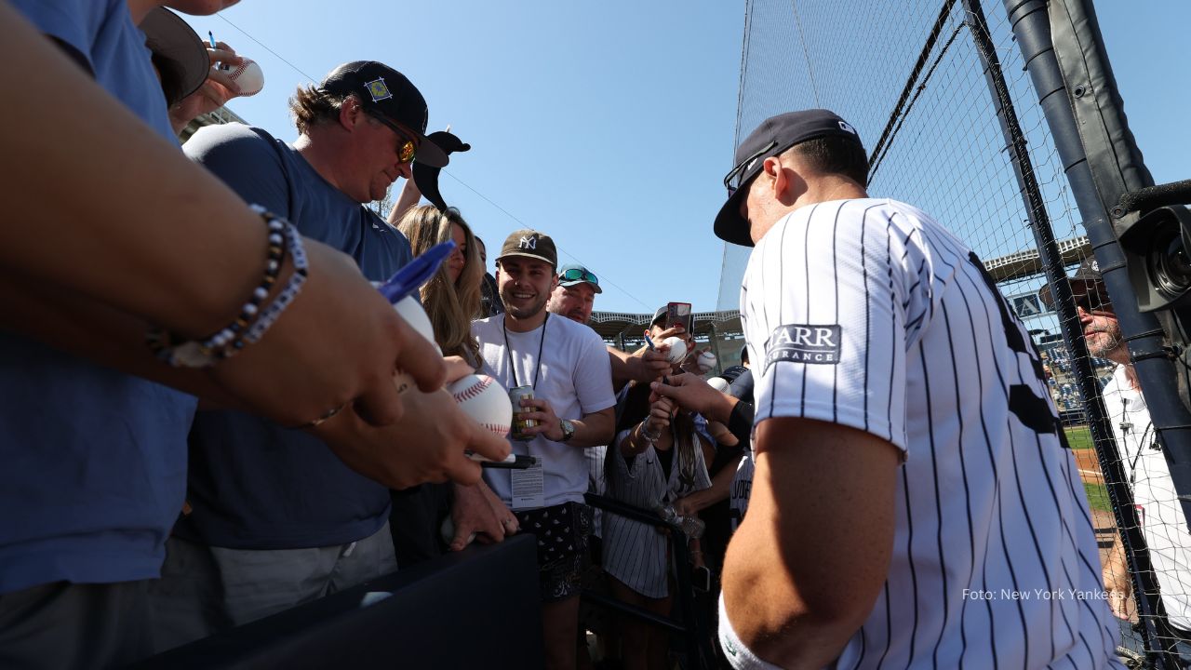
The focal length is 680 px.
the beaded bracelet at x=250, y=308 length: 7.9 centimetres
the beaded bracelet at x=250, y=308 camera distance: 30.4 centimetres
